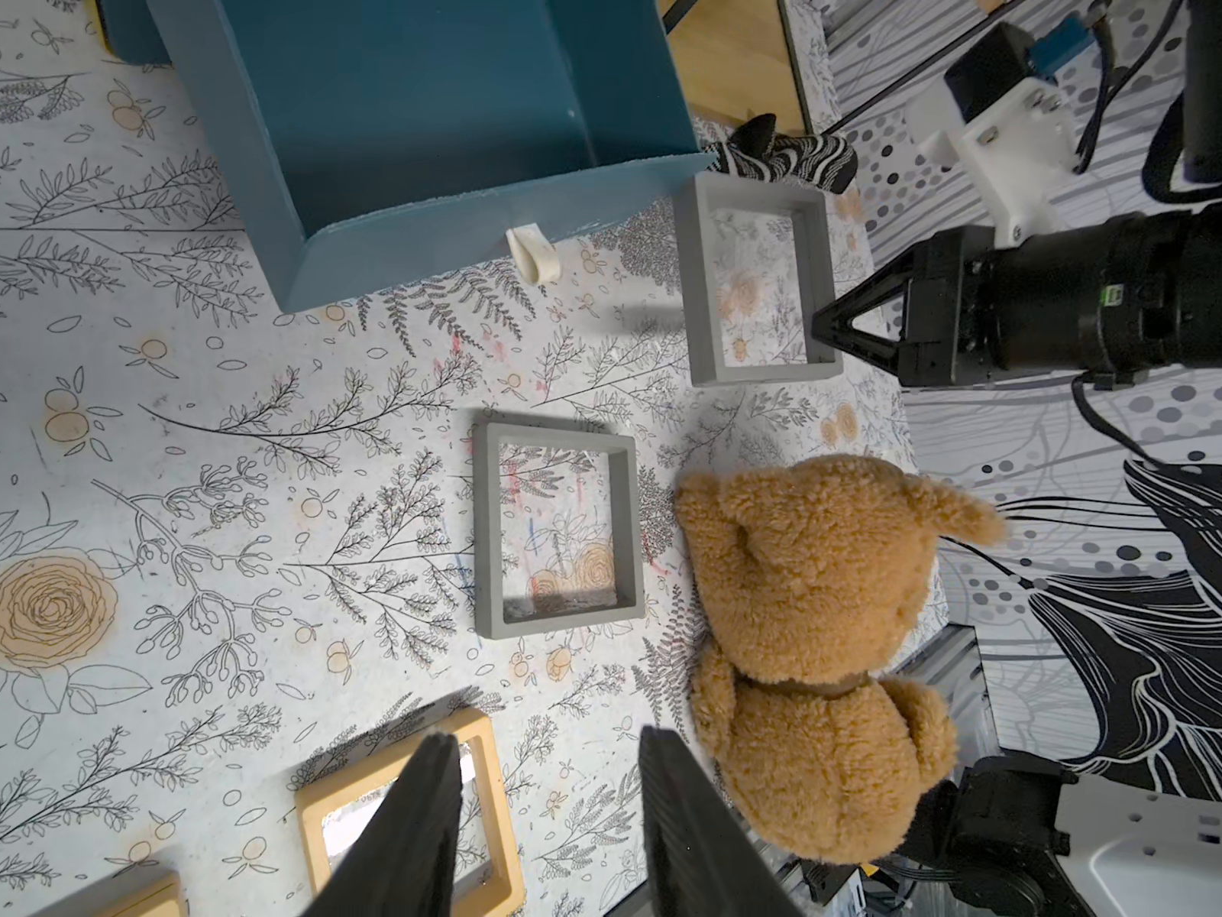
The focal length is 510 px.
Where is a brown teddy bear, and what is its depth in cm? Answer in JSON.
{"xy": [810, 539], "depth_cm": 31.3}
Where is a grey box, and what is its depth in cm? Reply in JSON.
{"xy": [495, 434], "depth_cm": 29.9}
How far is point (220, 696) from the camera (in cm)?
21.9
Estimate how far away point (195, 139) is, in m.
0.24
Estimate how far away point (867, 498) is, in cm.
30.8
